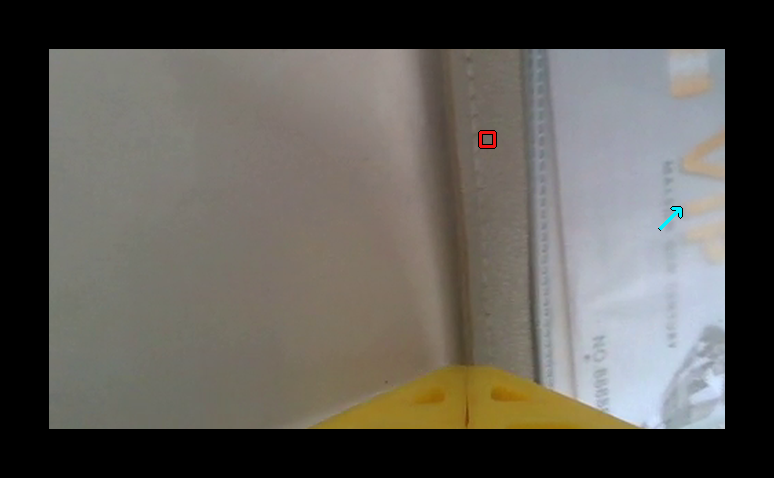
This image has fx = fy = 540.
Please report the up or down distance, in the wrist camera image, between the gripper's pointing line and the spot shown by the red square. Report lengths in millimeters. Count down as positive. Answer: -42
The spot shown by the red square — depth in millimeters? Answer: 88
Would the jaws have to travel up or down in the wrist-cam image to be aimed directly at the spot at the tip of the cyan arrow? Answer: up
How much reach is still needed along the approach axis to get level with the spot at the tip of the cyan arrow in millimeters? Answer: 19
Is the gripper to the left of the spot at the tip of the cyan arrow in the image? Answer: Yep
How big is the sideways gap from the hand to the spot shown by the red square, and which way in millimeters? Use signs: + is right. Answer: 3
